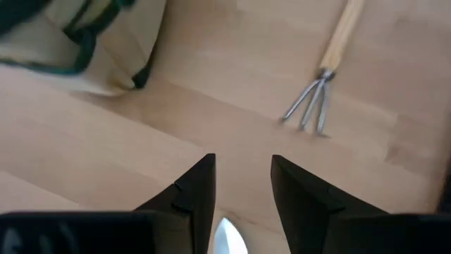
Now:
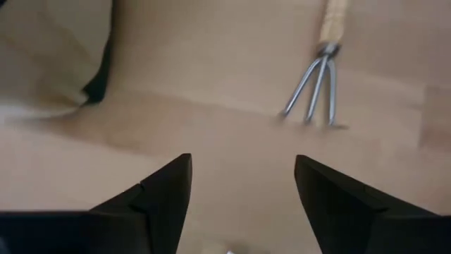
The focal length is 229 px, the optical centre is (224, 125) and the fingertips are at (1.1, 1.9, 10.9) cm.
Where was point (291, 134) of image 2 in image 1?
[286, 136]
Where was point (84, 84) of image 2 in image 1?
[134, 74]
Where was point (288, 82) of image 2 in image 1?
[290, 95]
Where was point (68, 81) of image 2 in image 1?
[125, 70]
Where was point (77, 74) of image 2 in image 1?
[131, 66]
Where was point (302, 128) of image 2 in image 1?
[296, 133]
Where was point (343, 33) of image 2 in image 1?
[339, 63]
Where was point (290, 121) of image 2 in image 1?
[287, 125]
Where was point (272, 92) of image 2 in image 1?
[276, 100]
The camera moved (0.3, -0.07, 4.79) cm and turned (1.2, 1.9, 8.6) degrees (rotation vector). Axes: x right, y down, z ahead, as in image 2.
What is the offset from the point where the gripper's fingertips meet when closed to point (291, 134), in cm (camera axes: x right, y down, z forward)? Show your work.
Match in image 1: (286, 136)
Lens distortion: small
Without the rotation = (286, 136) rotated by (-1.2, -1.9, -8.6) degrees = (279, 132)
Shift in x = 279 - 291 = -12 px
Pixels from centre = 279 - 224 = 55 px
Depth = (focal length × move right - pixels from centre × move ahead) / shift = (229 × 0.3 - 55 × 4.79) / (-12) = (68.7 - 263.45) / (-12) = -194.75 / (-12) = 16.2 cm
Right of the camera = (x - centre x) × depth / focal length = (291 - 224) × 16.2 / 229 = 4.7 cm
Down from the camera = (y - centre y) × depth / focal length = (134 - 125) × 16.2 / 229 = 0.6 cm
Offset = (right, down, depth) - fingertips = (4.7, 0.6, 16.2) - (1.1, 1.9, 10.9) = (3.6, -1.3, 5.3) cm
Between the fingers? no
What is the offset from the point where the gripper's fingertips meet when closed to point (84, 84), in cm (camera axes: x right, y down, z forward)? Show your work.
Match in image 1: (134, 74)
Lens distortion: small
Without the rotation = (134, 74) rotated by (-1.2, -1.9, -8.6) degrees = (119, 93)
Shift in x = 119 - 84 = 35 px
Pixels from centre = 119 - 224 = -105 px
Depth = (focal length × move right - pixels from centre × move ahead) / shift = (229 × 0.3 - (-105) × 4.79) / 35 = (68.7 - (-502.95)) / 35 = 571.65 / 35 = 16.3 cm
Right of the camera = (x - centre x) × depth / focal length = (84 - 224) × 16.3 / 229 = -10.0 cm
Down from the camera = (y - centre y) × depth / focal length = (84 - 125) × 16.3 / 229 = -2.9 cm
Offset = (right, down, depth) - fingertips = (-10.0, -2.9, 16.3) - (1.1, 1.9, 10.9) = (-11.1, -4.8, 5.4) cm
Between the fingers? no
